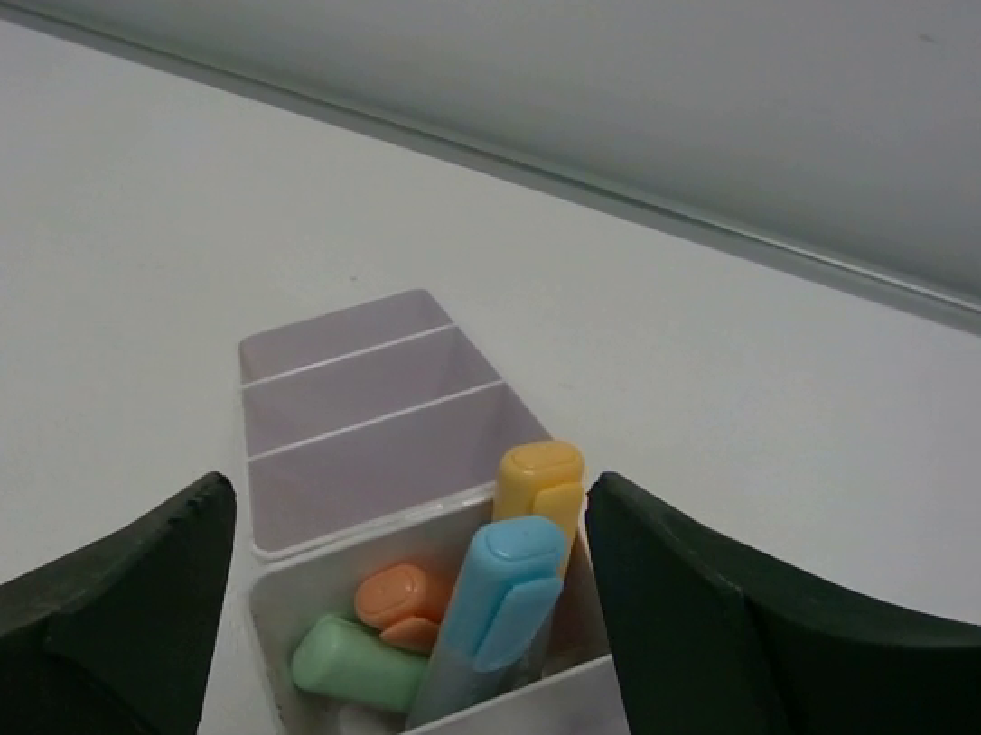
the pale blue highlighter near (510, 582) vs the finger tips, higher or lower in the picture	Lower.
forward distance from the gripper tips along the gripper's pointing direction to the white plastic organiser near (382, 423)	7.0 centimetres.
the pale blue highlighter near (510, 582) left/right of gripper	Right.
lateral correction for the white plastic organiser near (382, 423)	Left.
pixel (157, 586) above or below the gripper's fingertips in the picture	Below.
